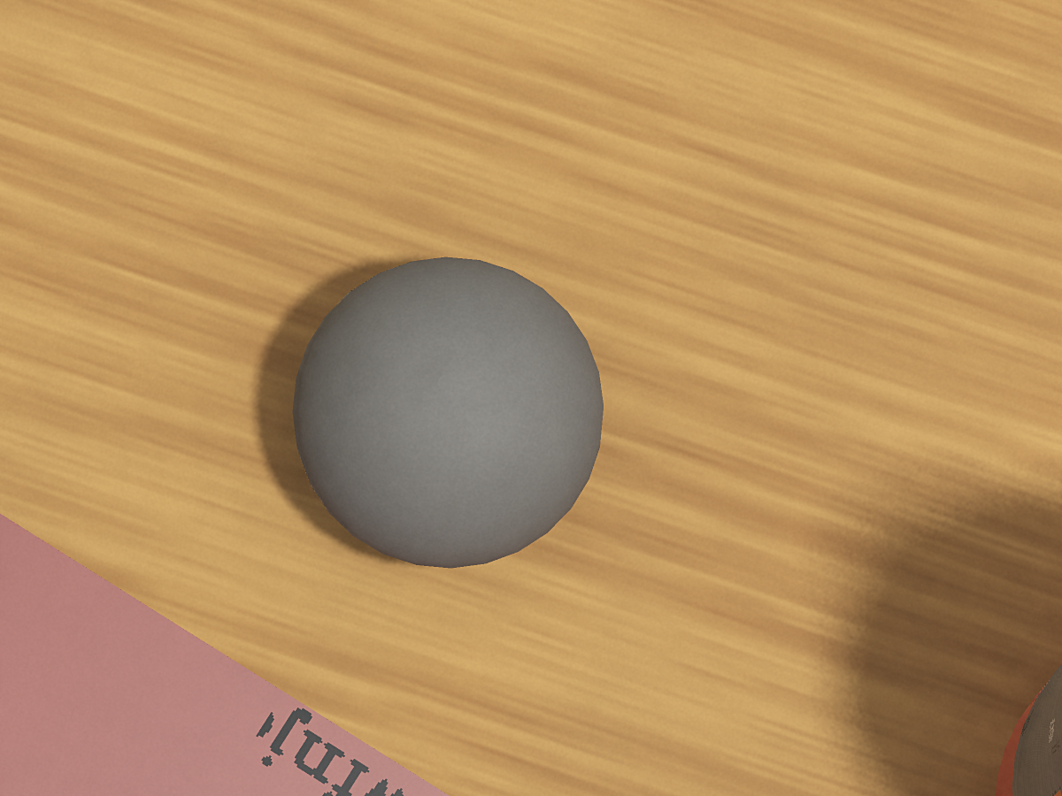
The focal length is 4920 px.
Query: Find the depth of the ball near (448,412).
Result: 1.022 m
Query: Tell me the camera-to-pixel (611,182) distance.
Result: 1.099 m
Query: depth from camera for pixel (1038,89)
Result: 1.103 m
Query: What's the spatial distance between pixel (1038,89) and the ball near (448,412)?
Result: 0.170 m
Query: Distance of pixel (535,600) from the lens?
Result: 1.081 m
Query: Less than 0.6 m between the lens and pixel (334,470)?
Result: no
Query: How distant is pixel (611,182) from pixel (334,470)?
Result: 0.108 m
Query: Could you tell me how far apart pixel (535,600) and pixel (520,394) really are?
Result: 0.072 m
